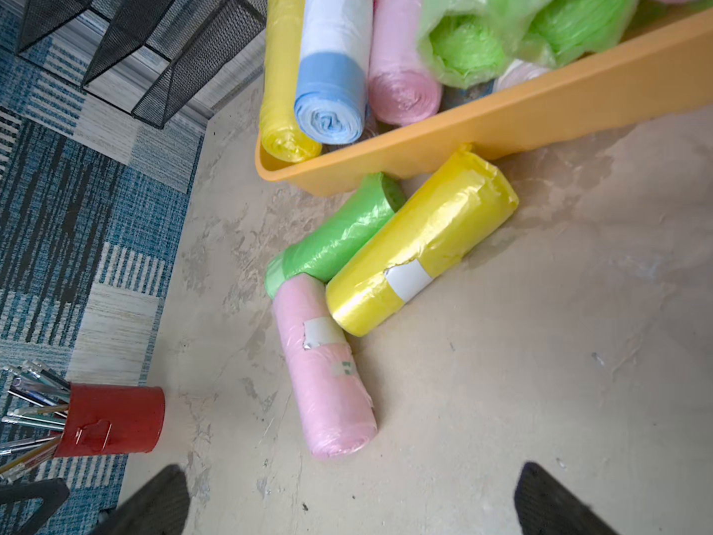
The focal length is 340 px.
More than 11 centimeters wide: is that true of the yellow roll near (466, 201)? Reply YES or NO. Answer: NO
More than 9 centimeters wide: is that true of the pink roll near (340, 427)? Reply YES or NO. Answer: NO
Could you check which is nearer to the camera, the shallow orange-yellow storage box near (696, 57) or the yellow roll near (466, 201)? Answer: the shallow orange-yellow storage box
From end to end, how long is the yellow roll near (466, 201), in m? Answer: ~0.136 meters
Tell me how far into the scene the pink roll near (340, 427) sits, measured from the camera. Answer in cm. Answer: ~21.9 centimeters
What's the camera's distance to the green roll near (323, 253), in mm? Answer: ~286 millimeters
